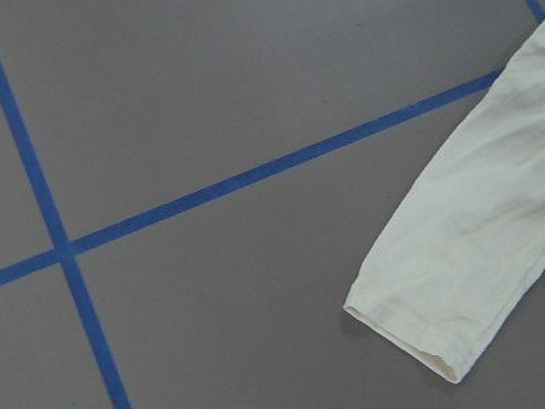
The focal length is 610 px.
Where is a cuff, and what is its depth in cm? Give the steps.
Position in the image: (406, 328)
Opposite edges: (350, 291), (468, 370)
Size in the image = √((468 − 350)² + (370 − 291)²) = 142 px
Actual size ≈ 9.4 cm
Distance = focal length × actual size / size in the image = 610 × 9.4 / 142 = 40.4 cm
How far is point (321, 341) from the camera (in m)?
0.408
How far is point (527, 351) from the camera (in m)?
0.421
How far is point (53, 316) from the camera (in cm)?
39.3
